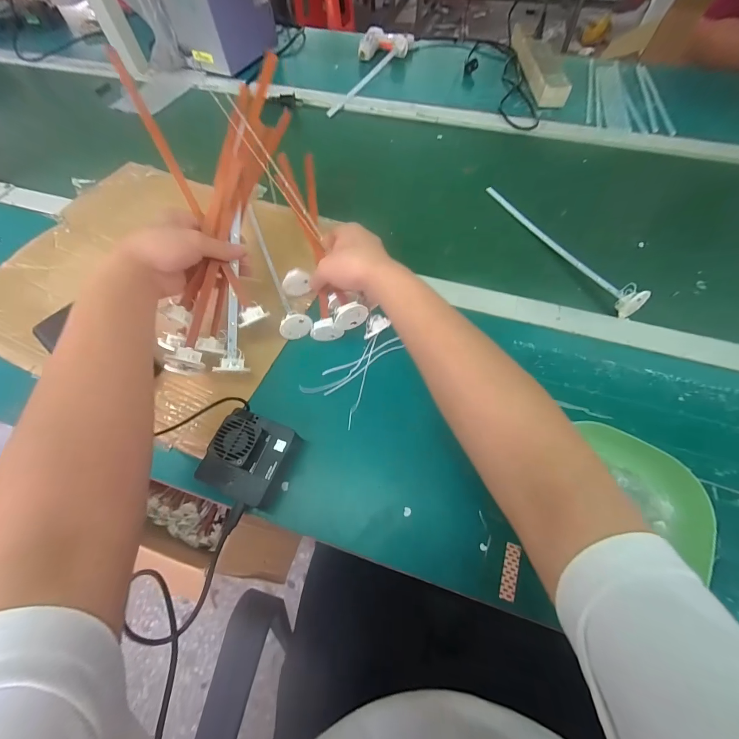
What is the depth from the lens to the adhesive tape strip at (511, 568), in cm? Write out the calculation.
Edges: (514, 543), (505, 601)
True size parallel to the image plane ≈ 5.2 cm
Size in the image = √((514 − 505)² + (601 − 543)²) = 59 px
Focal length ≈ 330 px
Depth = focal length × true size ÷ size in the image = 330 × 5.2 ÷ 59 = 29.1 cm
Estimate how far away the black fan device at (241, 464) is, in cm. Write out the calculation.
Edges: (269, 419), (228, 498)
True size parallel to the image plane ≈ 8.6 cm
Size in the image = √((269 − 228)² + (498 − 419)²) = 89 px
Depth = focal length × true size ÷ size in the image = 330 × 8.6 ÷ 89 = 31.9 cm
